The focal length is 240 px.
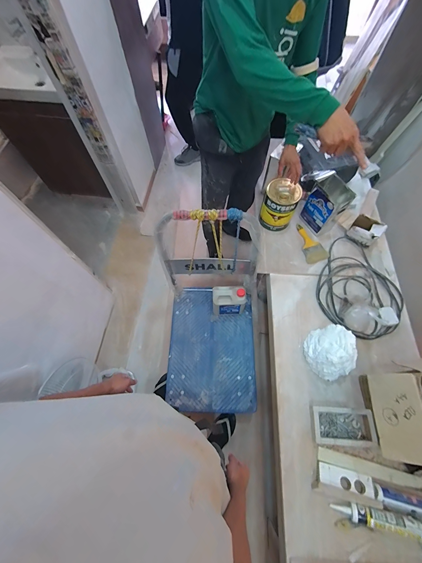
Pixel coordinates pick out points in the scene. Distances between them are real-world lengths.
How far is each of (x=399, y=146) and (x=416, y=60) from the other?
0.365 metres

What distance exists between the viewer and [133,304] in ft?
5.343

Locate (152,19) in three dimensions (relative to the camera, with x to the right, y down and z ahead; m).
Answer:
(-0.396, -1.772, 1.652)

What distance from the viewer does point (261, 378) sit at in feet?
4.850

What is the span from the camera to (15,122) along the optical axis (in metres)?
1.439

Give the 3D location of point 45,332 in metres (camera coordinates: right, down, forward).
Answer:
(-0.679, 0.207, 0.999)

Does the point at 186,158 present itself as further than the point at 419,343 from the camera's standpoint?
Yes

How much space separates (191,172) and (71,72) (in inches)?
42.92

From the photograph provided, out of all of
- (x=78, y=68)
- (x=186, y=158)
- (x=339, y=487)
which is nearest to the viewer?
(x=339, y=487)

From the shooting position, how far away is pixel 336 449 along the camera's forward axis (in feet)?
2.915

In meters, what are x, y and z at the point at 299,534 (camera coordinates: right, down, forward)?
(0.287, 0.824, 0.795)

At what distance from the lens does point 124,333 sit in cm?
156.0

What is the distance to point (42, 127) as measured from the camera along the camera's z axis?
4.864ft

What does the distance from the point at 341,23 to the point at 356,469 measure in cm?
198.9

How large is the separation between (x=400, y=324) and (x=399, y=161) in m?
0.927

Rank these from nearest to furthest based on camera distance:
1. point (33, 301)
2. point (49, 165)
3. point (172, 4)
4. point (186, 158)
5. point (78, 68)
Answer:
point (33, 301) < point (78, 68) < point (172, 4) < point (49, 165) < point (186, 158)

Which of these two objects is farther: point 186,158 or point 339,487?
point 186,158

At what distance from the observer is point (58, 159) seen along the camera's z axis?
175.2cm

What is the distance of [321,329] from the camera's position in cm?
105.2

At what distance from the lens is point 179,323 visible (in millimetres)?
1450

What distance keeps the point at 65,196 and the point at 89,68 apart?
1.028 m

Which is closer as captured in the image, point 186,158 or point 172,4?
point 172,4

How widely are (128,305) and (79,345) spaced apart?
47.6cm
